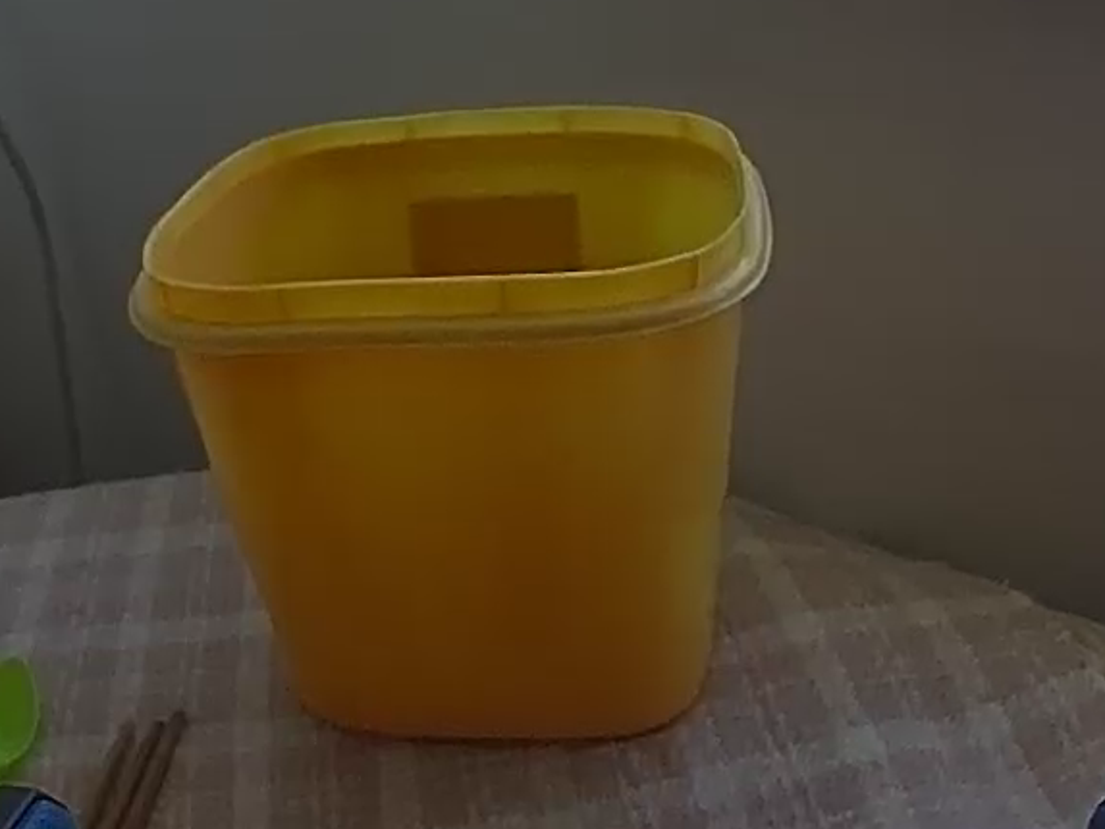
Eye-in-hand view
Guess the length of the yellow container located at (452, 347). (in millimetres) A rough figure will do. Leave out the unit.
Answer:
172
Please work out how wide the yellow container located at (452, 347) is. (in millimetres) A rough figure will do. Leave out the unit.
Answer:
120
Give the depth of the yellow container located at (452, 347) relative to the camera. (in millimetres) A rough figure will do. Leave out the unit.
Answer:
236
Let me know the depth of the green spoon located at (2, 714). (in millimetres) A rough figure will do. Leave out the unit.
Answer:
319
